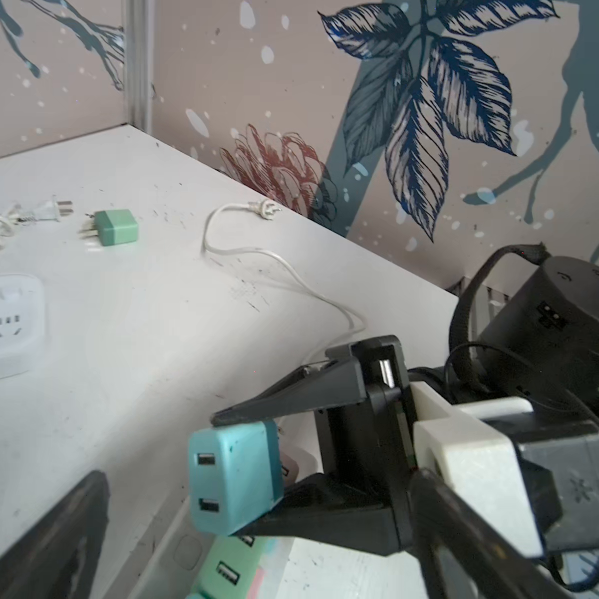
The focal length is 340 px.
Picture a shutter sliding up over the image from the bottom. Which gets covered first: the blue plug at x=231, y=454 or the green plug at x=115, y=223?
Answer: The blue plug
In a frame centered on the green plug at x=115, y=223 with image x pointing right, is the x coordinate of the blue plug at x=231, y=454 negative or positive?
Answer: Positive
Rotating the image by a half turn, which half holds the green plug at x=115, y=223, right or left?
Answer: Right
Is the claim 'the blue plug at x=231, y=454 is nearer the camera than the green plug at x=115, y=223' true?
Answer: Yes
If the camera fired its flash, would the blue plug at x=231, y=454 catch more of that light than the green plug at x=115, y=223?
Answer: Yes
